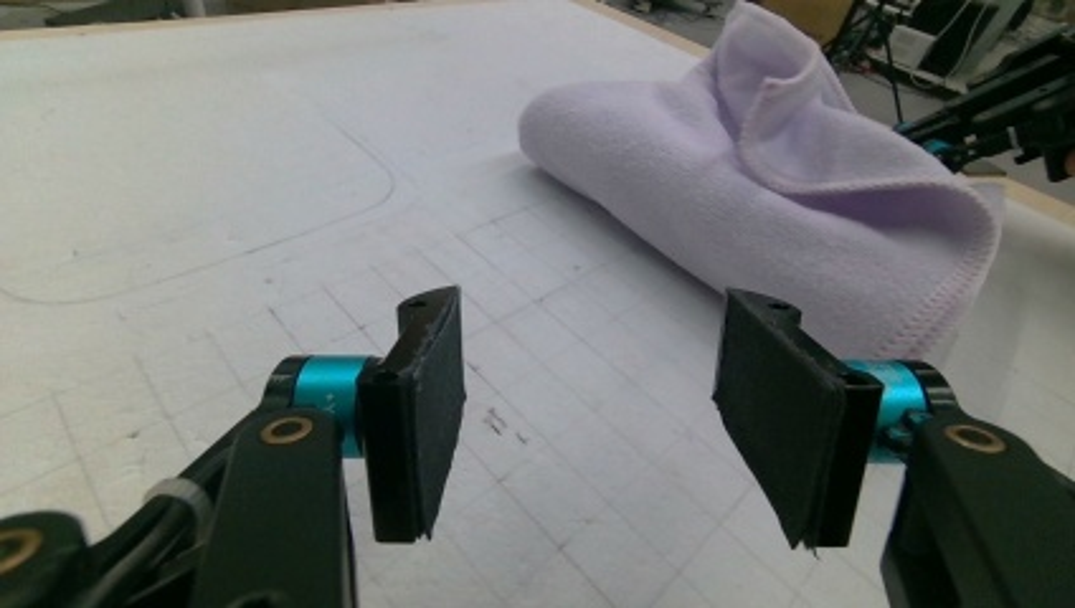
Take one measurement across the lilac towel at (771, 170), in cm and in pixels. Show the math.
True size ~ 15.6 cm
Endpoints: (649, 84), (966, 307)
Size in the image = sqrt((966 - 649)**2 + (307 - 84)**2) = 388 px
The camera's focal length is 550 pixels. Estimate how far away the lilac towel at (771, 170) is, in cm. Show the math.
Depth = focal length * true size / size in the image = 550 * 15.6 / 388 = 22.1 cm
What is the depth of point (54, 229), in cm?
19.4
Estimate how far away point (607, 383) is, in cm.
18.3
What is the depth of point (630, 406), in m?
0.178
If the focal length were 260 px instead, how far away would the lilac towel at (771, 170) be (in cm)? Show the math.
Depth = focal length * true size / size in the image = 260 * 15.6 / 388 = 10.5 cm
